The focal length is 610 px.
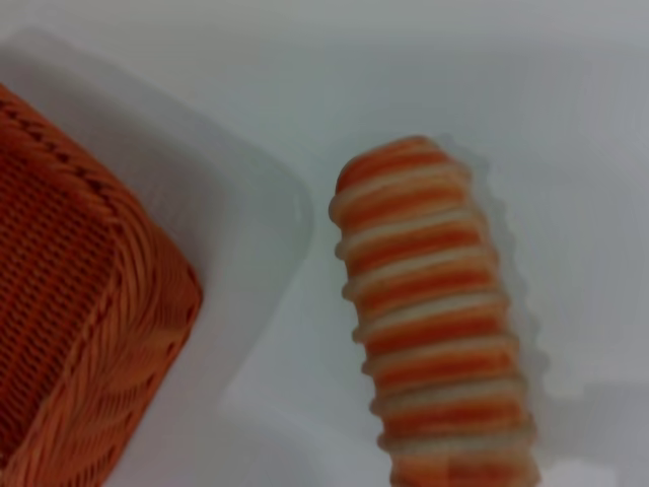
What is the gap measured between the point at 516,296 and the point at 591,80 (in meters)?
0.096

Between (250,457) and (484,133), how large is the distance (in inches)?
7.19

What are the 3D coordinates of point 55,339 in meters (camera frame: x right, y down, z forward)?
(-0.147, 0.050, 0.331)

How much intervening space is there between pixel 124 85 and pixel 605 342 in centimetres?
28.8

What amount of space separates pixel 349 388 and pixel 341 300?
40 mm

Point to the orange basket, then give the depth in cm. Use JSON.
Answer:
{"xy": [81, 304], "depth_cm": 33.0}

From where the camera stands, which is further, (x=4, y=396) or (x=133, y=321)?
(x=4, y=396)

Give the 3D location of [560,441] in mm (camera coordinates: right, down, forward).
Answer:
(89, 76, 240)

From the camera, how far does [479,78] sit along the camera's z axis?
10.95 inches

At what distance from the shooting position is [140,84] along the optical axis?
0.356 metres

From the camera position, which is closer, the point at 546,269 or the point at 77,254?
the point at 546,269

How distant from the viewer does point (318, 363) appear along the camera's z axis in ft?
0.934

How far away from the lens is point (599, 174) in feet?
0.826

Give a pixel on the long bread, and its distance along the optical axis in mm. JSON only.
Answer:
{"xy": [431, 315], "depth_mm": 224}

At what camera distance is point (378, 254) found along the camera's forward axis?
0.237m

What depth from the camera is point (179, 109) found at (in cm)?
34.1

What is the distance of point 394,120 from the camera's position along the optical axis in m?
0.290

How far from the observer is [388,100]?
0.960 ft

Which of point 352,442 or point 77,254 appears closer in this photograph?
point 352,442
